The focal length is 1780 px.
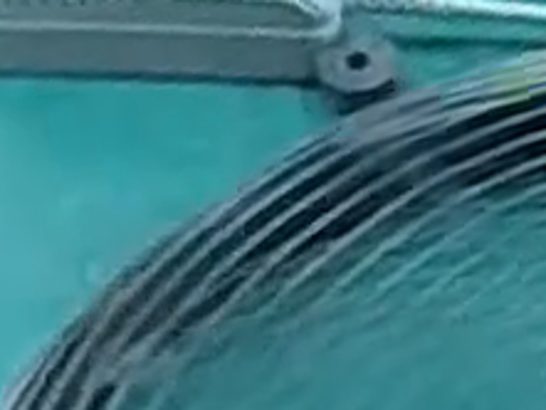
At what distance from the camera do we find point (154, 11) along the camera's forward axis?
0.55 m

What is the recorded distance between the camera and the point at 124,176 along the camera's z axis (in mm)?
529

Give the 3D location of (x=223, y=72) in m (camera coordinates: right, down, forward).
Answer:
(-0.016, -0.041, 0.557)

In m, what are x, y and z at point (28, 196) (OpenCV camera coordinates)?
(-0.072, -0.003, 0.521)

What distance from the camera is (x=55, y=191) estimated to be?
1.714ft

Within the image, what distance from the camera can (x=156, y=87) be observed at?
55.3 cm

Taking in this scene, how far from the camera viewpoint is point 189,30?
55.3 centimetres

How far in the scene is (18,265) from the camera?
0.50 m

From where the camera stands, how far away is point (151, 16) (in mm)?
552

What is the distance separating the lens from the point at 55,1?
55.3 cm

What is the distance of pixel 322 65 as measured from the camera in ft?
1.83
